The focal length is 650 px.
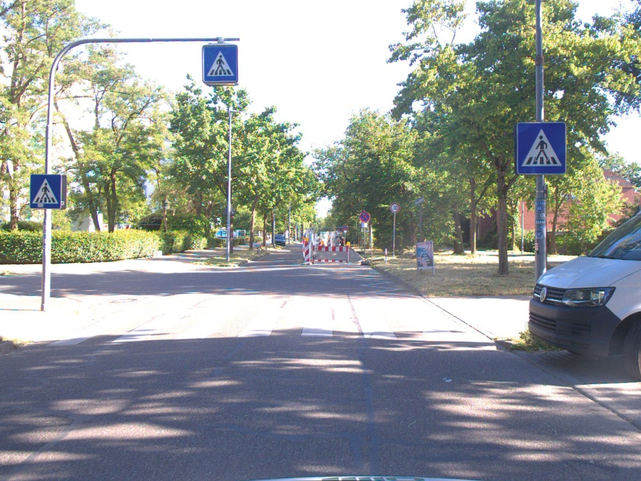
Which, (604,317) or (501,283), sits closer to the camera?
(604,317)

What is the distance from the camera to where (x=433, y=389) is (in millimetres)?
6494

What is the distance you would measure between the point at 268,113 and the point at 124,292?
2912cm

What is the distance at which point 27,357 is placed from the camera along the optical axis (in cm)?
912

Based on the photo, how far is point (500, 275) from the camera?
2051cm

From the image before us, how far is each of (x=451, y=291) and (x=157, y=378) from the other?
11.6m

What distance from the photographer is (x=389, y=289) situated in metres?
19.2

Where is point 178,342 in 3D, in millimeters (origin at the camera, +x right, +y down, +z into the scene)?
(-2083, 1434, 9609)

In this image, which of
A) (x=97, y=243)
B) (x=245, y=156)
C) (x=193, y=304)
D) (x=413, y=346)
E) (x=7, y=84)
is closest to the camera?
(x=413, y=346)

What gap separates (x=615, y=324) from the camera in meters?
6.97

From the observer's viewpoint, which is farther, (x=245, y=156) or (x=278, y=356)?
(x=245, y=156)

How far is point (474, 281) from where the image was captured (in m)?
19.2

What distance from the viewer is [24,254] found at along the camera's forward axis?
32.9 m

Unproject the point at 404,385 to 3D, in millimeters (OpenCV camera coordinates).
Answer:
(848, 1405, 6555)

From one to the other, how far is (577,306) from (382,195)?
41.8 m

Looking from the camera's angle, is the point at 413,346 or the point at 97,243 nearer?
the point at 413,346

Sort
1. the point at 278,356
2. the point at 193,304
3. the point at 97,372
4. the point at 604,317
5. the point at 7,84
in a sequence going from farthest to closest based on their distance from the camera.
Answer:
the point at 7,84 → the point at 193,304 → the point at 278,356 → the point at 97,372 → the point at 604,317

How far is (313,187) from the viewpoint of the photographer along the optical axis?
71275 millimetres

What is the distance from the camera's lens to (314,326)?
11029 mm

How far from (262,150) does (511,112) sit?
25.4 m

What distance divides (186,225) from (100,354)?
50987 millimetres

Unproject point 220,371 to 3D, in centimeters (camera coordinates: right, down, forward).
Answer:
(-111, 139, 724)

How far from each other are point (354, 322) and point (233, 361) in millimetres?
4148
